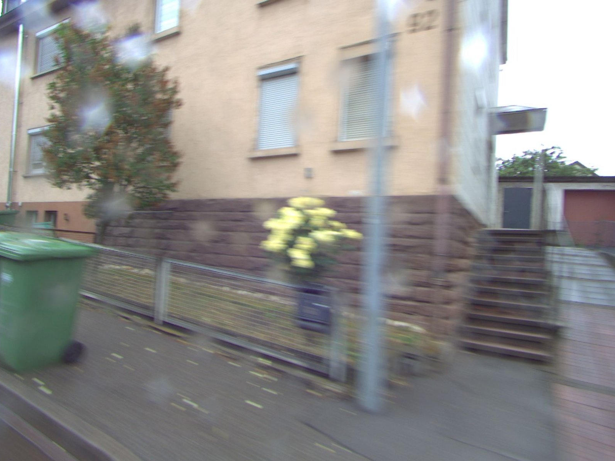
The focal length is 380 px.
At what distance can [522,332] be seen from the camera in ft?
17.0

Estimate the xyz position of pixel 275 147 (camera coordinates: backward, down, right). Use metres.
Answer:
(-6.78, -1.43, -0.57)

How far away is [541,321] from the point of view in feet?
17.3

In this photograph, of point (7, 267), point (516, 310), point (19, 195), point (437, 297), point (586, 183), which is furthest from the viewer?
point (586, 183)

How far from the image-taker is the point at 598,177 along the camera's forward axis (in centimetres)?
1515

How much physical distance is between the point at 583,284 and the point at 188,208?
26.8 ft

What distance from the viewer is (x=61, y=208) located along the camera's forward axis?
9945 mm

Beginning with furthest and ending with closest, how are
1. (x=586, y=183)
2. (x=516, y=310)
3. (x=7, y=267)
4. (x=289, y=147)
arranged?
(x=586, y=183), (x=289, y=147), (x=516, y=310), (x=7, y=267)

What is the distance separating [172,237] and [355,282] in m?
4.10

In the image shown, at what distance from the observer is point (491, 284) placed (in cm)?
638

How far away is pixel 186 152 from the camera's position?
783 centimetres

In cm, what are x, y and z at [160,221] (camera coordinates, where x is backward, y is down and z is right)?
(-801, -18, -315)

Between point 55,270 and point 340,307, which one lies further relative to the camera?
point 340,307

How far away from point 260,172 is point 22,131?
9047 millimetres

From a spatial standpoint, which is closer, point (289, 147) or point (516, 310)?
point (516, 310)

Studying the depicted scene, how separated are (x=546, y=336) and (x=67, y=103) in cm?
744

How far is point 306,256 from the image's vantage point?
380 cm

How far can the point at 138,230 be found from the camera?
829 centimetres

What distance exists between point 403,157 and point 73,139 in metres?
4.95

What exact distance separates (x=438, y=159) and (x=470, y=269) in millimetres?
2359

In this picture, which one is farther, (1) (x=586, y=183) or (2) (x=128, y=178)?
(1) (x=586, y=183)

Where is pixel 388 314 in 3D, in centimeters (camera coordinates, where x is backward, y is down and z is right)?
(-551, 117, 117)

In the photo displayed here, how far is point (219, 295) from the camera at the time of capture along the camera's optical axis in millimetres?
6511
